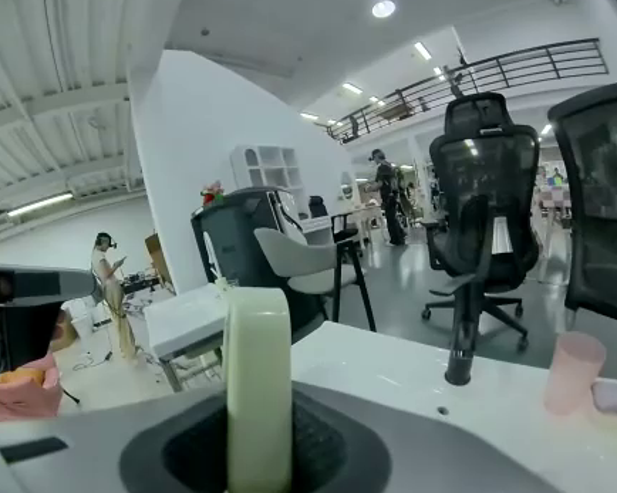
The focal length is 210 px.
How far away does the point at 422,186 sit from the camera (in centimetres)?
529.9

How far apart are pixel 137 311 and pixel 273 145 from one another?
273.1 centimetres

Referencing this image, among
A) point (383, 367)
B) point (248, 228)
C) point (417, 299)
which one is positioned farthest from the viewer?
point (417, 299)

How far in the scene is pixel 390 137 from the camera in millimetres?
5598

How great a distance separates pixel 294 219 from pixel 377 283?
3.786 feet

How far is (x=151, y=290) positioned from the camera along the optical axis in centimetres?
172.4

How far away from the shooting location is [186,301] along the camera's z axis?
1.056m

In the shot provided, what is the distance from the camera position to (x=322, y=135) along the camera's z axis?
4.189 metres

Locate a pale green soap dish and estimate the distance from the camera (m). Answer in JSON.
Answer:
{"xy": [258, 387], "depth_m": 0.073}

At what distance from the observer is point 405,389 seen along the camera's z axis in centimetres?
32.3

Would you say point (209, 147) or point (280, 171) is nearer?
point (209, 147)

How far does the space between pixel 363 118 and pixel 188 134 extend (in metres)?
5.550

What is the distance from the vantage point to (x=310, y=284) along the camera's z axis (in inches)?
46.09

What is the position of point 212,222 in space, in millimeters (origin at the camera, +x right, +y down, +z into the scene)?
(-657, -180, 1391)

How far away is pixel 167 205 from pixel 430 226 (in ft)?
5.685

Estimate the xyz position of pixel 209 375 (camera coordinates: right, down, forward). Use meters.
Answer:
(-0.811, 1.104, 1.492)

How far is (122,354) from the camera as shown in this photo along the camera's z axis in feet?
5.912

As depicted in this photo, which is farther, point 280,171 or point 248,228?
point 280,171
